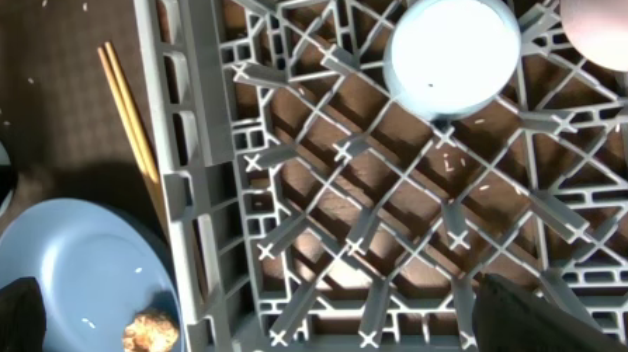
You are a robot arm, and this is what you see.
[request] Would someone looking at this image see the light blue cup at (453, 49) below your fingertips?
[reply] no
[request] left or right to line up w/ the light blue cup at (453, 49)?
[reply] right
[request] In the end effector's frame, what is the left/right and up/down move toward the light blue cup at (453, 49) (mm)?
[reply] right 87 and up 25
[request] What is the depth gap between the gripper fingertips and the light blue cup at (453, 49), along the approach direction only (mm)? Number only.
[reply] 139
